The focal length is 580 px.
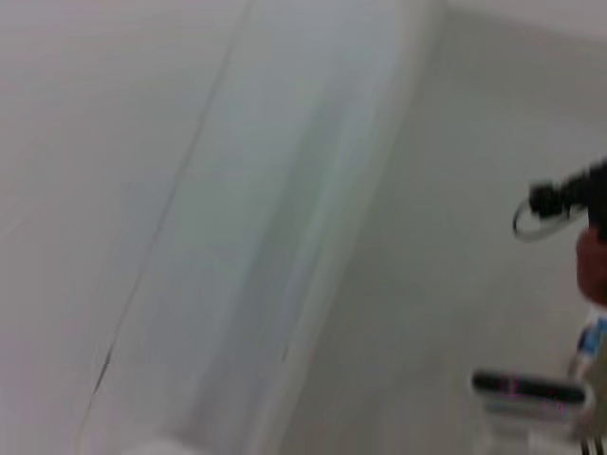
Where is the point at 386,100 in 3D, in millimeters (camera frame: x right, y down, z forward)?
(220, -322, 1434)

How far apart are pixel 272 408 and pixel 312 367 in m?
0.279

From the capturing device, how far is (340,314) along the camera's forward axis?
168.8 centimetres

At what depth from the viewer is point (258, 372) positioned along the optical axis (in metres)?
1.212

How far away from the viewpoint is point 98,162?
1.694 ft

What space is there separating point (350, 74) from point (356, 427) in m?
0.987

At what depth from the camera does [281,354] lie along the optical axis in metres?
1.330

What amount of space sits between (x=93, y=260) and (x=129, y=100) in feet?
0.519

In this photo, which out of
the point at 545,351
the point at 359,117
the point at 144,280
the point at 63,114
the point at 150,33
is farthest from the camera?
the point at 545,351

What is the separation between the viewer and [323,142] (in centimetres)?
109.5

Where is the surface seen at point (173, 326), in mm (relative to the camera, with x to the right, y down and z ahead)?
(-166, 129, 772)

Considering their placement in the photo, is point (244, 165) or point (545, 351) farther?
point (545, 351)

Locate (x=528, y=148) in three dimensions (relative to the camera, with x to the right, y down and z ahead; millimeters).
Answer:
(670, -237, 1689)

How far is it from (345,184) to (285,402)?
598 mm

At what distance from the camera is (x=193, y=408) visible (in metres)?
0.942

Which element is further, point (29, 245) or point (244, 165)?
point (244, 165)

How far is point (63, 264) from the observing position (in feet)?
1.719

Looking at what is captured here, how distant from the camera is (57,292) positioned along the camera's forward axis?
531 mm

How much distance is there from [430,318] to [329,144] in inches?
28.90

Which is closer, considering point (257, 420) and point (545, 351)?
point (257, 420)

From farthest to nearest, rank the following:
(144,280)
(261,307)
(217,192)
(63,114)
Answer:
(261,307)
(217,192)
(144,280)
(63,114)

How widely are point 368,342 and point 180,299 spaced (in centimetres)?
99.1

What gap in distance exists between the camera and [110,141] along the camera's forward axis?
1.709 feet
